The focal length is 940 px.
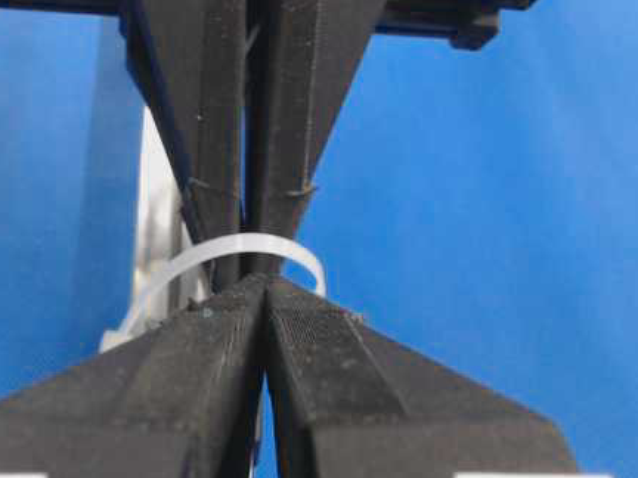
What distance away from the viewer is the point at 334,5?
197 mm

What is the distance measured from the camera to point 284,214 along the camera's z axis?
0.665 ft

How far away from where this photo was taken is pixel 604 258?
31.3 cm

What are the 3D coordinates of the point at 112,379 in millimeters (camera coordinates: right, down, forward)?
(-20, 14, 90)

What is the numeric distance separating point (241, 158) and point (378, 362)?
0.371 feet

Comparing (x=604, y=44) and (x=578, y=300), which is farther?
(x=604, y=44)

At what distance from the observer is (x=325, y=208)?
31.4 centimetres

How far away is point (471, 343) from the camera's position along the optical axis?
287 millimetres

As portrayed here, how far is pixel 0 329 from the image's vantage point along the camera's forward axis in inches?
10.73

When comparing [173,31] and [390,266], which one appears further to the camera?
[390,266]

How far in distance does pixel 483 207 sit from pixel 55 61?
0.165 metres

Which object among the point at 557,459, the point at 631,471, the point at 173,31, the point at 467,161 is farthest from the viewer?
the point at 467,161

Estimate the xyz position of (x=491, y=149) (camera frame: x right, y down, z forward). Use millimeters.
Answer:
(61, -32, 339)

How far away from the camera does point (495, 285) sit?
30.2 centimetres

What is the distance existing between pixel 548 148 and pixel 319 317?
0.783 ft

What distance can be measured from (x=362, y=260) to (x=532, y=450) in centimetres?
23.1

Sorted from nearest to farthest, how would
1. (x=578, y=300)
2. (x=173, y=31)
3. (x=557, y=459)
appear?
1. (x=557, y=459)
2. (x=173, y=31)
3. (x=578, y=300)

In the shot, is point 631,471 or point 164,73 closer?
point 164,73

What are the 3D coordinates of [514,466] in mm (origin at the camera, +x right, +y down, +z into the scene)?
(14, 17, 70)

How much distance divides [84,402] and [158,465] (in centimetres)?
1.6

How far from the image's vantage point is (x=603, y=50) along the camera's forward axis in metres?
0.379

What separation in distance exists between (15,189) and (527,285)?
16.9 centimetres

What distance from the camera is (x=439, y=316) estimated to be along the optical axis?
292 millimetres
